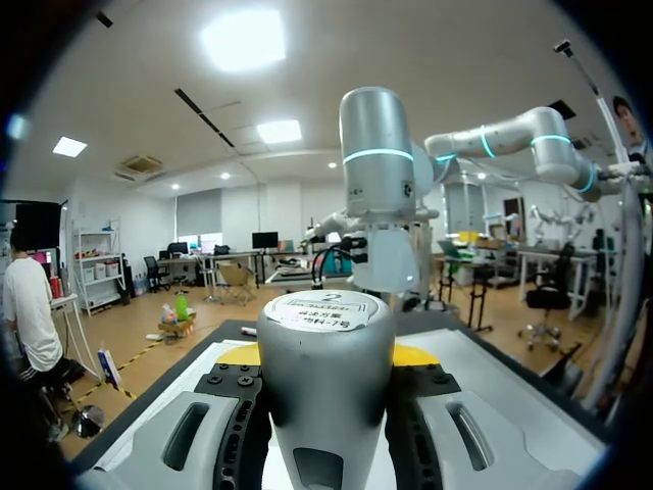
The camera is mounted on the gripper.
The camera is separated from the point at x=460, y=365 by 30.2 centimeters.
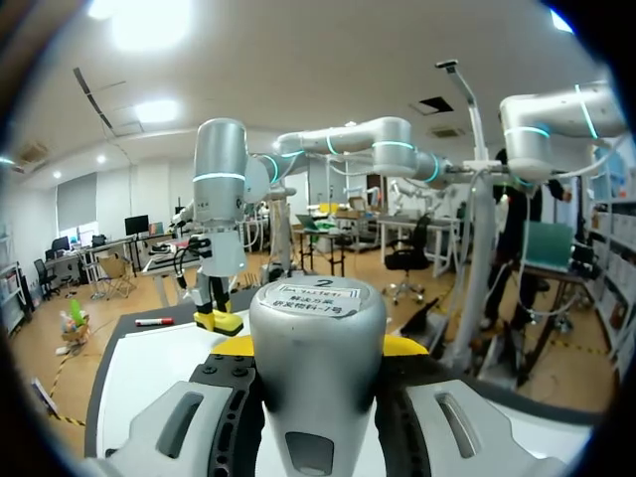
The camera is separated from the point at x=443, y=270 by 289.9 centimeters.
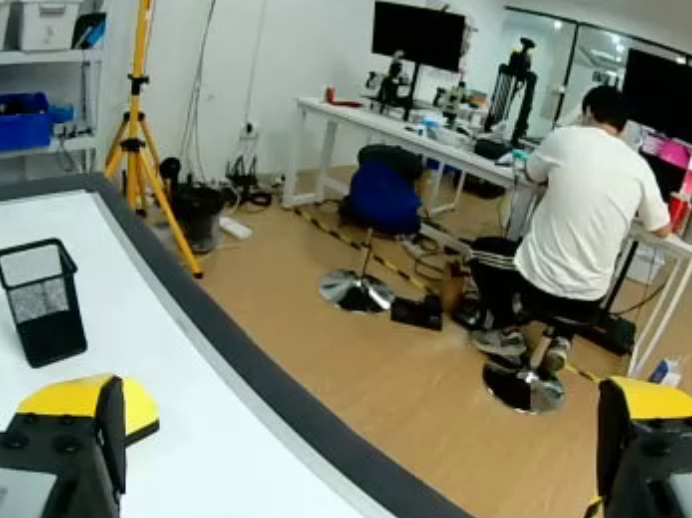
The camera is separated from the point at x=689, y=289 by 278.2 centimeters.
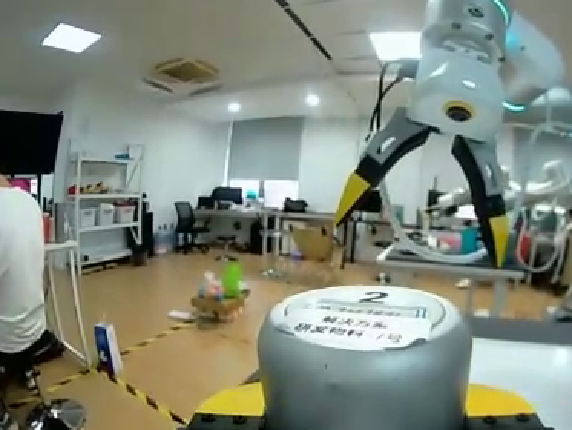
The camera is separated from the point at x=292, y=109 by 528.1 centimeters.
